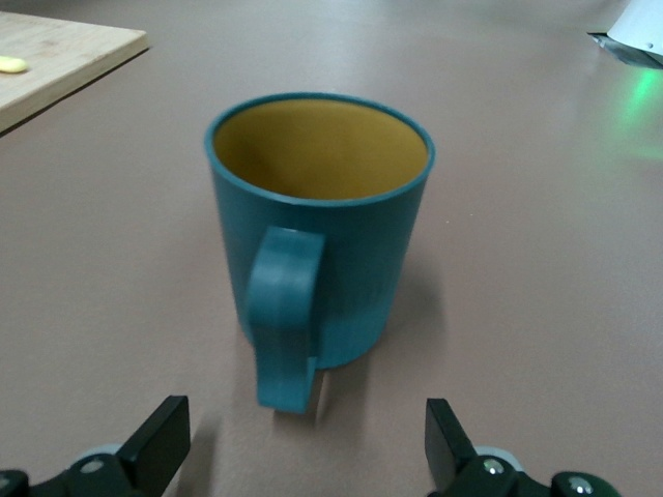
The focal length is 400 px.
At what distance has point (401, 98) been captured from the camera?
1.343 ft

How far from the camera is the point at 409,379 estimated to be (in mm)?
176

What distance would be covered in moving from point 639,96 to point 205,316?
1.809ft

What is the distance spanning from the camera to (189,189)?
26.6cm

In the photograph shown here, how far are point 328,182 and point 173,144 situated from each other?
0.595 ft

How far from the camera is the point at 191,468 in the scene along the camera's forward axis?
143 mm

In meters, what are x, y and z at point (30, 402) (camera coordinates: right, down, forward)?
(-0.119, 0.058, 0.156)

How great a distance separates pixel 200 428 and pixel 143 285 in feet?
0.278

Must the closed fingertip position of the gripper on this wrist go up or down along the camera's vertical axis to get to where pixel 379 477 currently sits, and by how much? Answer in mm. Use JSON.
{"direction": "down", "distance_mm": 20}

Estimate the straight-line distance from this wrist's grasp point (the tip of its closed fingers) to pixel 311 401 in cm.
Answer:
0.2

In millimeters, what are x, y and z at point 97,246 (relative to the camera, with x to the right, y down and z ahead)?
(-131, -3, 221)

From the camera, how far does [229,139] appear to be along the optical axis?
148 mm

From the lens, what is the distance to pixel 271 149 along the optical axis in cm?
16.8

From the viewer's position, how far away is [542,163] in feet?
1.092

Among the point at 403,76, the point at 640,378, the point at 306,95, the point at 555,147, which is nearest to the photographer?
the point at 306,95

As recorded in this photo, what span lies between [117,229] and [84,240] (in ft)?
0.059

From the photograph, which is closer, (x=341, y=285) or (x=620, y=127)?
(x=341, y=285)

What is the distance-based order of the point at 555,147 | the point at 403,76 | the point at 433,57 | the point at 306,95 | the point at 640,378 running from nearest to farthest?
the point at 306,95 < the point at 640,378 < the point at 555,147 < the point at 403,76 < the point at 433,57

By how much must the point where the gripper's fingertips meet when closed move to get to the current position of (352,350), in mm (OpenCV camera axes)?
(18, -21, 4)

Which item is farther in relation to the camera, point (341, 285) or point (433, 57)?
point (433, 57)

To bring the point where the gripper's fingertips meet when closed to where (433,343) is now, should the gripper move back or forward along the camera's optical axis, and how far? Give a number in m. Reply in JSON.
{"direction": "forward", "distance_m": 0.027}

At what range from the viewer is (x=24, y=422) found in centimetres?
15.0

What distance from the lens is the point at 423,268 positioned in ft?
0.748

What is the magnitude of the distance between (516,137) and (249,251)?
0.320 m

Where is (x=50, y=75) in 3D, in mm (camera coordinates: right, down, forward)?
(-244, -153, 341)

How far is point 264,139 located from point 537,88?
427 millimetres

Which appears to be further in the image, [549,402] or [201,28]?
[201,28]
